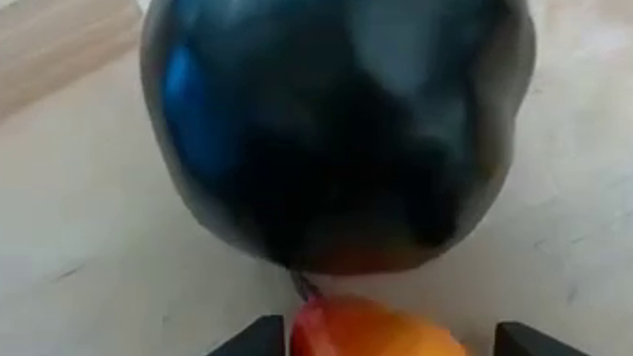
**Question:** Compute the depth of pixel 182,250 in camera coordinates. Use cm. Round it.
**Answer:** 12

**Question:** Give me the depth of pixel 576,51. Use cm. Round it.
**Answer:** 11

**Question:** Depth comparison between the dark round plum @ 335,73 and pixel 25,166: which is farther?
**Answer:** pixel 25,166

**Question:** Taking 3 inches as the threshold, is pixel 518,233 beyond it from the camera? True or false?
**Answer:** true

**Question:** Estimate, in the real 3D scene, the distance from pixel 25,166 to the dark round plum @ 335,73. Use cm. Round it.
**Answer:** 8

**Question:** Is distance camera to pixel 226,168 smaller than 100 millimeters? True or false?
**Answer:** true

